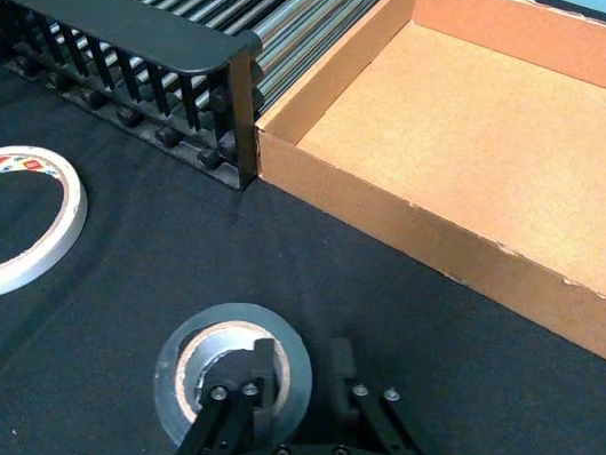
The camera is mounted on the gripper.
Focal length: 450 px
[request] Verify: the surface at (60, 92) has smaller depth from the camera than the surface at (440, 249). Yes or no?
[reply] No.
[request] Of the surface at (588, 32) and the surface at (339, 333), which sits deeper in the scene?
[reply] The surface at (588, 32), by depth.
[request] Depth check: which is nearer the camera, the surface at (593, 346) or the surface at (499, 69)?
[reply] That's the surface at (593, 346).
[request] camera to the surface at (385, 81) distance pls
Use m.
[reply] It's 0.308 metres away.
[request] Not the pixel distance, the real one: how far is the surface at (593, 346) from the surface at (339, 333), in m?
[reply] I'd say 0.110 metres.
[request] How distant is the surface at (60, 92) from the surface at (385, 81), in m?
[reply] 0.217 metres
